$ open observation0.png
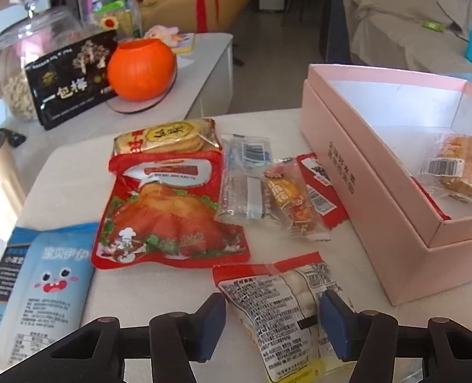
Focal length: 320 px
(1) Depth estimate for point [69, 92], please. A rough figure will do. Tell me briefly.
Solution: 63 centimeters, roughly.
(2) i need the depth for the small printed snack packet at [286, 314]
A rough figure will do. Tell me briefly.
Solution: 13 centimeters, roughly.
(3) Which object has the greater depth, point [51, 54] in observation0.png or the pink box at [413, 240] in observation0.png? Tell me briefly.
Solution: That would be point [51, 54] in observation0.png.
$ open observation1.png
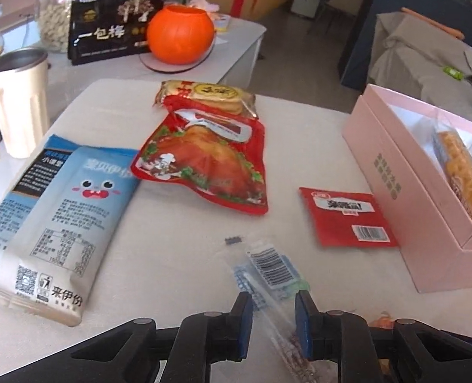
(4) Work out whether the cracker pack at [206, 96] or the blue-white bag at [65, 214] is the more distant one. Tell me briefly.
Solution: The cracker pack lies farther out.
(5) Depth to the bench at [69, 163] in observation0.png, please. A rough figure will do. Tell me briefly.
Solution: It's about 30 centimeters away.
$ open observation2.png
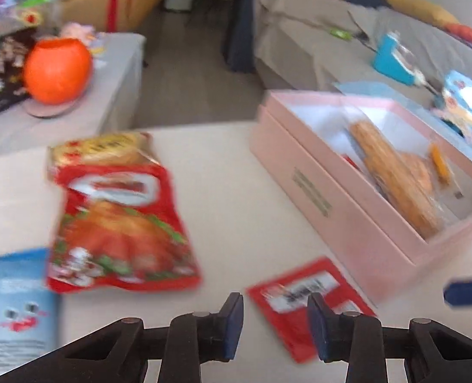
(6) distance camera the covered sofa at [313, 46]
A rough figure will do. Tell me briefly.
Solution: 122 centimeters from the camera.
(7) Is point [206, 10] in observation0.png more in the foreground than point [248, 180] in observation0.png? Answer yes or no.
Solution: No
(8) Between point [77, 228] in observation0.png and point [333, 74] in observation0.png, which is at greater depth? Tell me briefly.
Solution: Point [333, 74] in observation0.png lies farther out.
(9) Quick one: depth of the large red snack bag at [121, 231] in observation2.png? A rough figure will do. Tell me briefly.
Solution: Roughly 20 centimeters.
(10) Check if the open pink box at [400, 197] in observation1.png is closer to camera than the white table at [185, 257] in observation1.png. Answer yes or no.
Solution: No
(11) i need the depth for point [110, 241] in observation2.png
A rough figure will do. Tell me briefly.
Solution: 19 centimeters, roughly.
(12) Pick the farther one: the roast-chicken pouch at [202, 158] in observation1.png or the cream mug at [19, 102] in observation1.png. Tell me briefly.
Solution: The cream mug, I'd say.
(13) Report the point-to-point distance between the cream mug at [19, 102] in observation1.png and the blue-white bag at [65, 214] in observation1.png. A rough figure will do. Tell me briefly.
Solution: About 27 centimeters apart.
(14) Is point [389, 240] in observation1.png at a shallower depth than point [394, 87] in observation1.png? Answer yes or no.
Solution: Yes
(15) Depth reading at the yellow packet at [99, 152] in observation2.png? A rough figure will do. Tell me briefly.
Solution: 25 centimeters.
